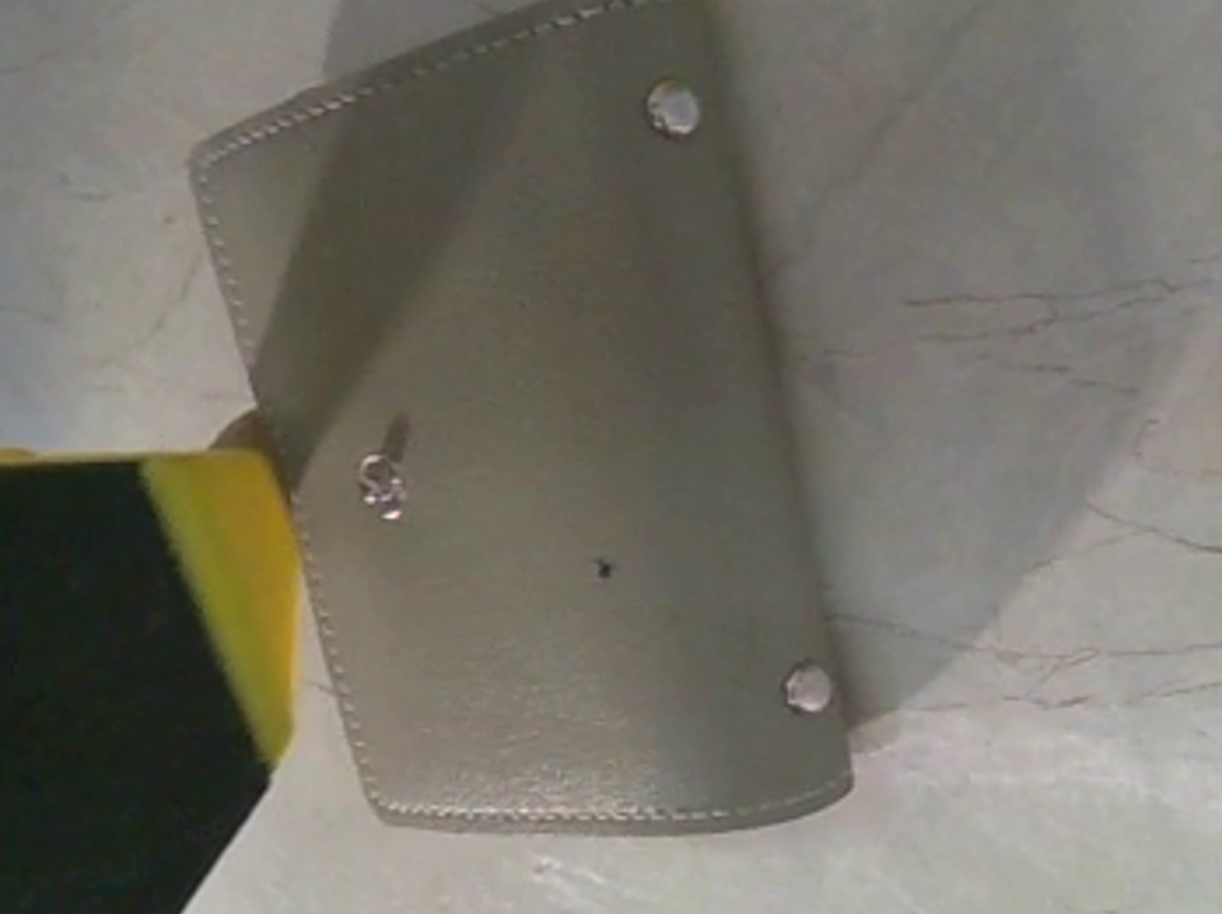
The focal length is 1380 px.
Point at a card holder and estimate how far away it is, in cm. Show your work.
Location: (488, 271)
Edge pixels: (438, 42), (620, 830)
Size in pixels = √((620 - 438)² + (830 - 42)²) = 809 px
True size ≈ 10.8 cm
Depth = focal length · true size / size in pixels = 1380 · 10.8 / 809 = 18.4 cm
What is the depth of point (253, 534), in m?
0.152
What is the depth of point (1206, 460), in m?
0.153
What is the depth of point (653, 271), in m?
0.170
